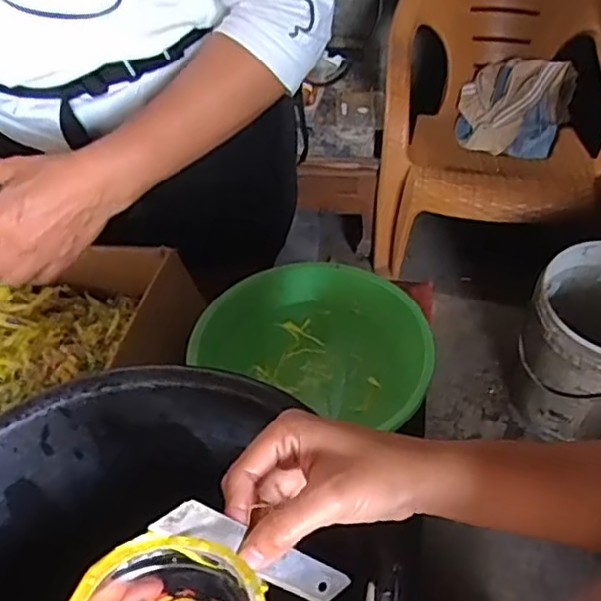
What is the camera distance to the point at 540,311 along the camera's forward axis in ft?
3.958

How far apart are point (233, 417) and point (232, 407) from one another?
0.010 meters

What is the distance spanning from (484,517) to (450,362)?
4.099ft

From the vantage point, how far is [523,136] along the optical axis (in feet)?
5.570

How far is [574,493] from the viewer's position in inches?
12.94

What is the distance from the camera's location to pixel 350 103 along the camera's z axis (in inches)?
64.03

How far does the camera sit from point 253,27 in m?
0.567

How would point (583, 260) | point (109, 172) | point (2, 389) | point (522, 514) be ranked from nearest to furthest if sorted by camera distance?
1. point (522, 514)
2. point (109, 172)
3. point (2, 389)
4. point (583, 260)

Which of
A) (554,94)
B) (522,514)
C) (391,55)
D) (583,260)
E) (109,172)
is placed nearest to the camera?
(522,514)

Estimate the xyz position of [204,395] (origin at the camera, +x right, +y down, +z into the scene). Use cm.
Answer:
(-6.1, 6.3, 42.7)

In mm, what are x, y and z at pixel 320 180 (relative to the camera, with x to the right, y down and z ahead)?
(55, -283, 1578)

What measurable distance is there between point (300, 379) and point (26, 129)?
354 mm

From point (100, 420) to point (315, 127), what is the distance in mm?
1227

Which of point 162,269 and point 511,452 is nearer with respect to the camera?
point 511,452

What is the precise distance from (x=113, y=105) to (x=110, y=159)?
0.099 meters

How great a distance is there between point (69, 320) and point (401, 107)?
1.029m

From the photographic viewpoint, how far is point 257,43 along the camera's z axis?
572 mm

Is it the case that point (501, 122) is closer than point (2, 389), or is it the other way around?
point (2, 389)

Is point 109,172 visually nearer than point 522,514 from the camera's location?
No

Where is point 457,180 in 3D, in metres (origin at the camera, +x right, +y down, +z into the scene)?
(0.369, -0.277, 1.493)

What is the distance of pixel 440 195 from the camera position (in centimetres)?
146.3

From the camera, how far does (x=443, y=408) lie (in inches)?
58.38

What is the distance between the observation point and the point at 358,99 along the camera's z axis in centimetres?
164.8
